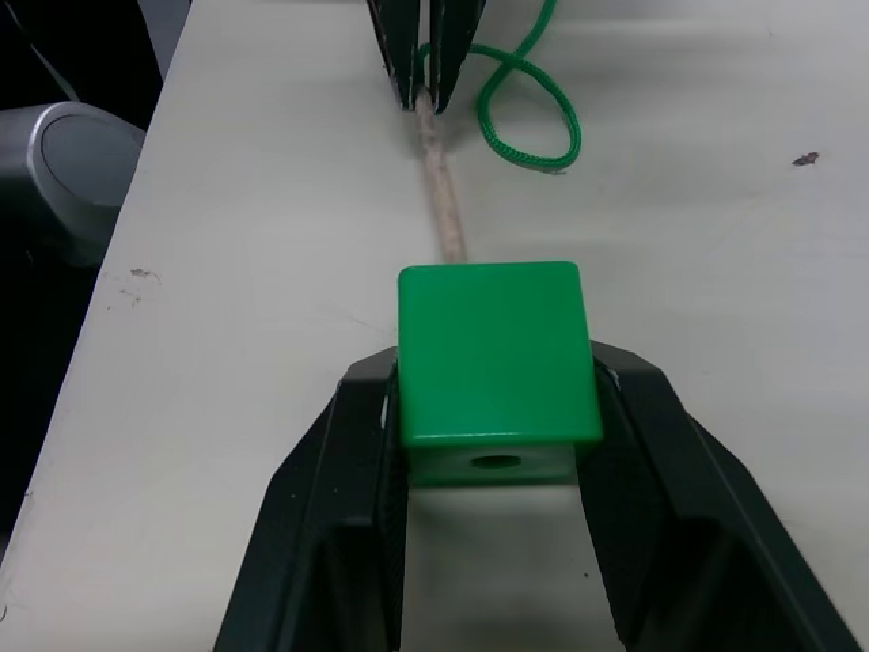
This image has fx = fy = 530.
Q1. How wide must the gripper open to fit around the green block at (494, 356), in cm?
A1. About 2.8 cm across.

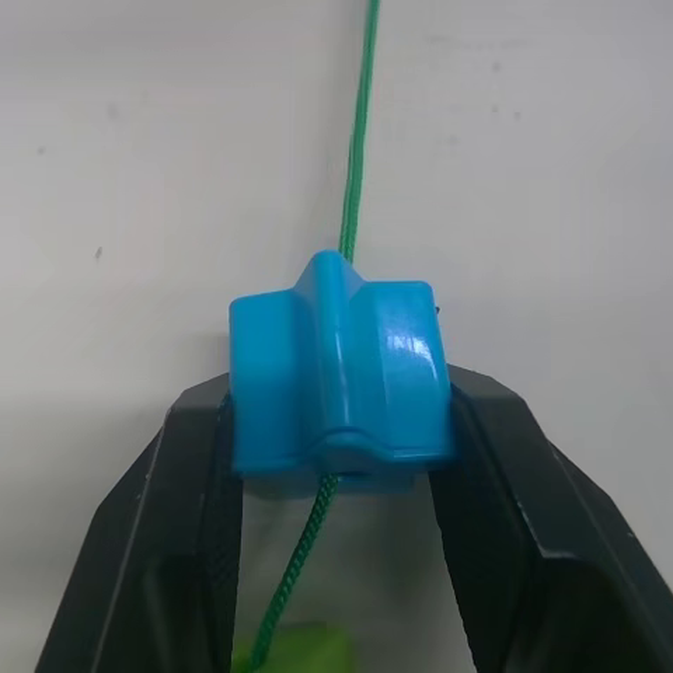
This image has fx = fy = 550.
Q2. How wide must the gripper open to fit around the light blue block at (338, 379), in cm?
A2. About 3.2 cm across.

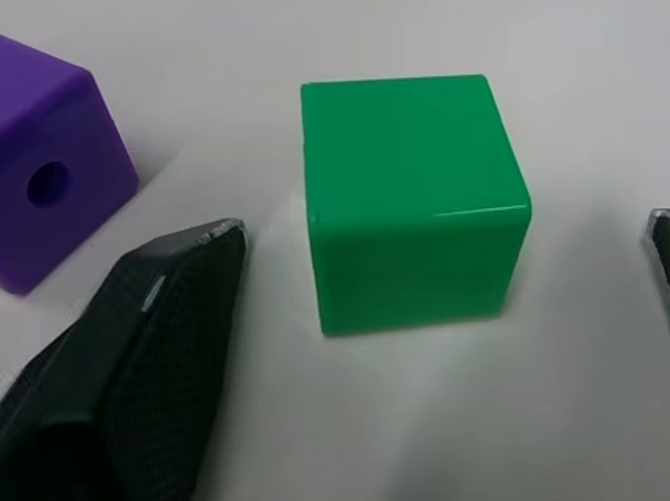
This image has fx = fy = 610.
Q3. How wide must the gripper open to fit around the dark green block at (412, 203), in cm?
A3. About 3.0 cm across.

